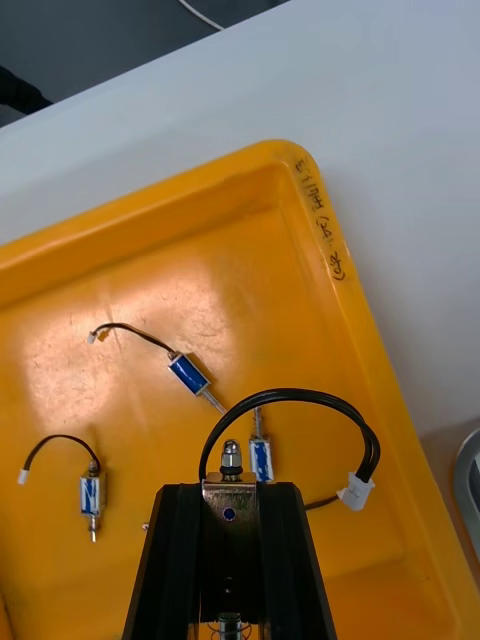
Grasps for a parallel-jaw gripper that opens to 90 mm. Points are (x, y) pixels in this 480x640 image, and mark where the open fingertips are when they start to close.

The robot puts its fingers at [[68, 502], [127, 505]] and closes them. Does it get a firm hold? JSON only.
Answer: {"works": true}

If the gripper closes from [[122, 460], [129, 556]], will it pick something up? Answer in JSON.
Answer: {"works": false, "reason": "misses"}

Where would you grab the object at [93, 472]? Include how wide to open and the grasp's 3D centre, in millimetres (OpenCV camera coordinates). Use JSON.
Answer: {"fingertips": [[73, 485], [121, 487]], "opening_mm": 37, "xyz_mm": [-100, 133, 294]}

